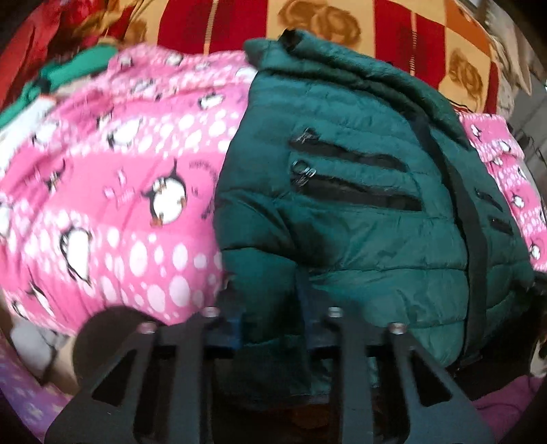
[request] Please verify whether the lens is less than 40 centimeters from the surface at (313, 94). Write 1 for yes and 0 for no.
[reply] 1
